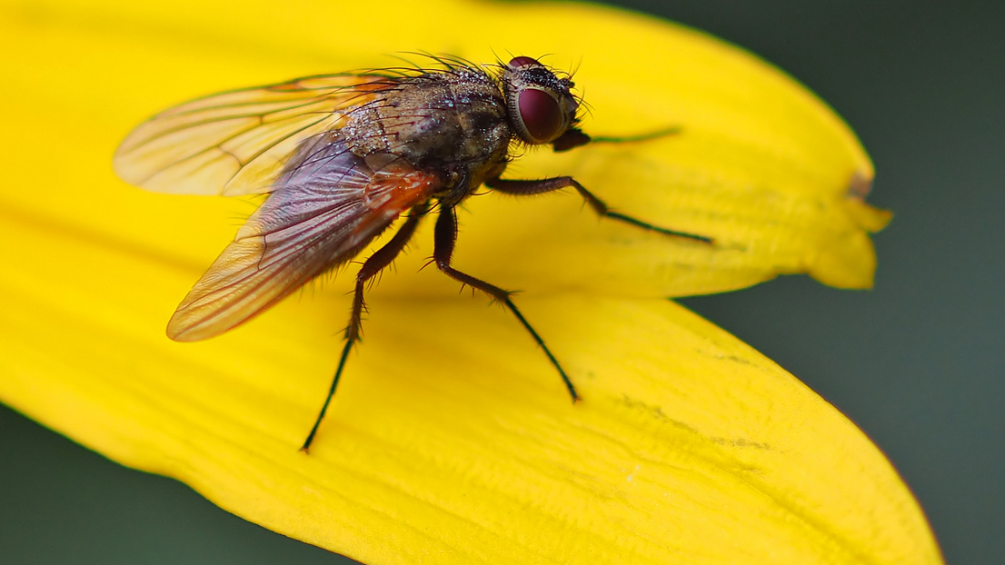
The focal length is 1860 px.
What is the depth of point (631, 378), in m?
0.033
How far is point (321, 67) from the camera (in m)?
0.039
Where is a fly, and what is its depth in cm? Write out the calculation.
Location: (353, 176)
Edge pixels: (126, 180), (676, 131)
Span in pixels = sqrt((676 - 126)^2 + (180 - 131)^2) = 552 px
True span: about 1.1 cm
Depth = focal length * true span / span in pixels = 1860 * 1.1 / 552 = 3.7 cm
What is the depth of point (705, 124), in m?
0.036
